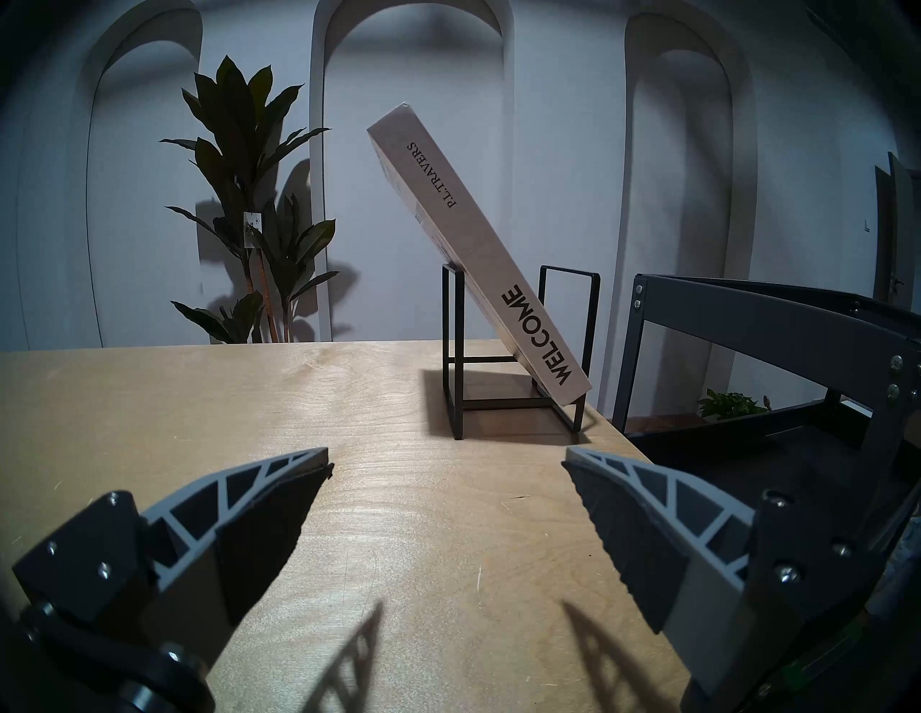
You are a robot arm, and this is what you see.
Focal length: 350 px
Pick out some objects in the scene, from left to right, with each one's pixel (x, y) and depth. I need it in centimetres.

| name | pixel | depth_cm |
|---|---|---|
| tall green potted plant | [239, 117] | 95.4 |
| small green plant | [244, 320] | 113.9 |
| small green plant | [290, 252] | 130.3 |
| white book | [411, 161] | 21.0 |

